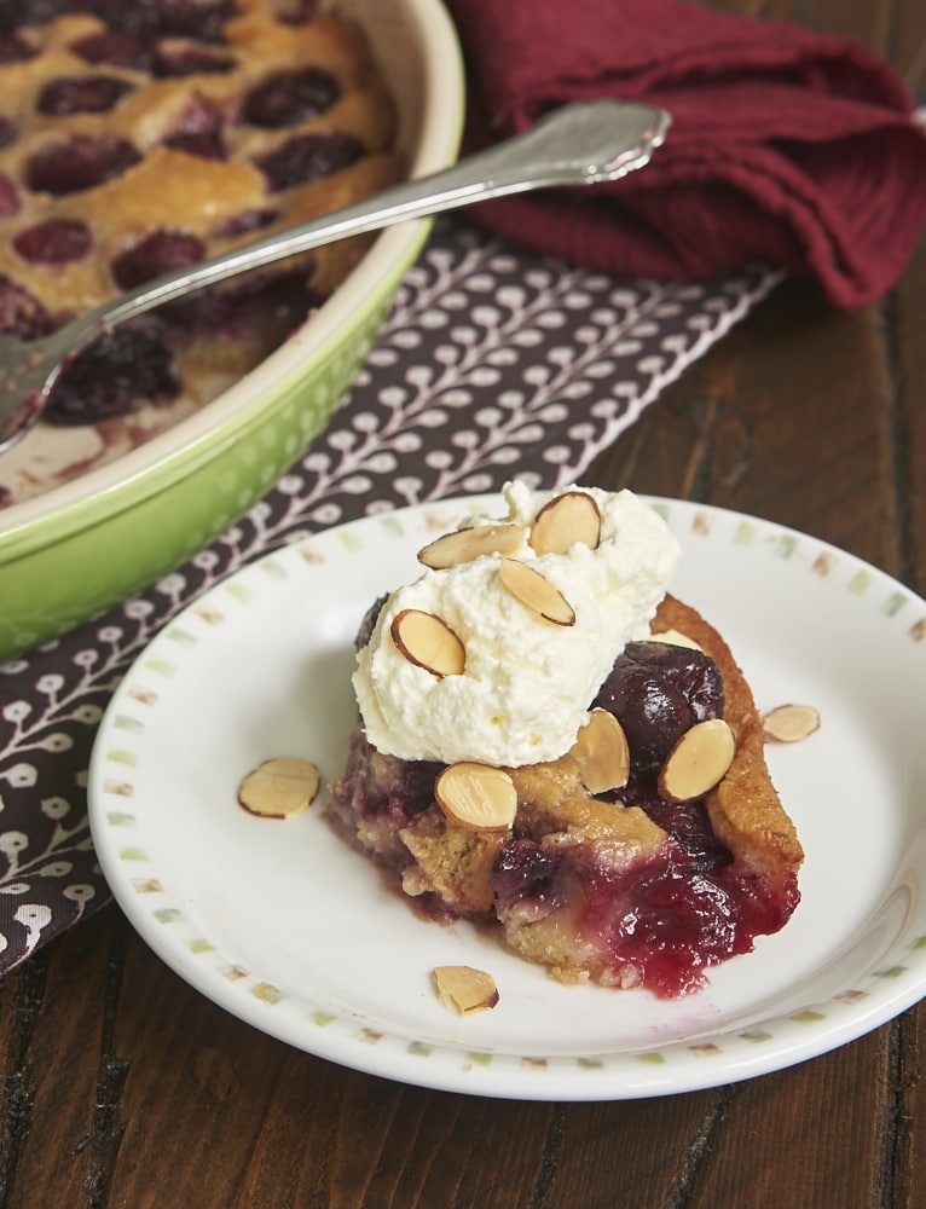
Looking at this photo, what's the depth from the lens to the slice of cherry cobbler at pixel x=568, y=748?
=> 39 centimetres
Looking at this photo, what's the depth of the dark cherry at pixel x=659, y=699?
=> 40 centimetres
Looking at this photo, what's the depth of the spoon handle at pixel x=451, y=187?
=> 51 centimetres
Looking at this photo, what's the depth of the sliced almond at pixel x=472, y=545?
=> 41 centimetres
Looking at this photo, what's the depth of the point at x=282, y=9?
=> 64 centimetres
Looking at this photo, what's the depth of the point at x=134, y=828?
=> 40 centimetres
